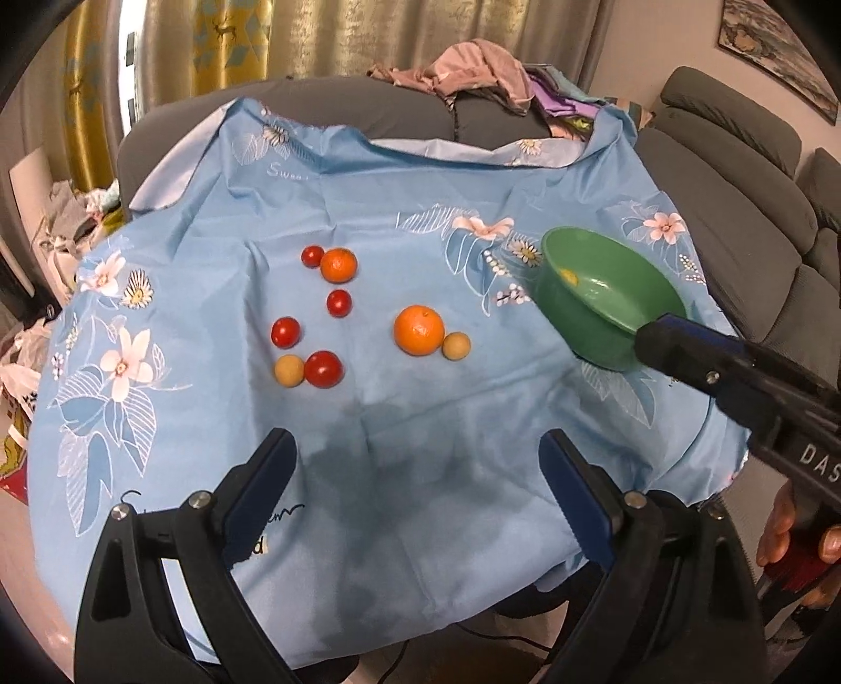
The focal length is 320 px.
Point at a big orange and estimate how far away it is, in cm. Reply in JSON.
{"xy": [419, 326], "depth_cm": 27.7}
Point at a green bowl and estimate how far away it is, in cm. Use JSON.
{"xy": [597, 290], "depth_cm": 40.2}
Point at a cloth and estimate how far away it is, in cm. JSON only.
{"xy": [416, 511], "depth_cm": 19.2}
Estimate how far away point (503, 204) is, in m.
0.539
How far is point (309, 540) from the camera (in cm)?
16.4
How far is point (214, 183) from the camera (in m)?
0.442
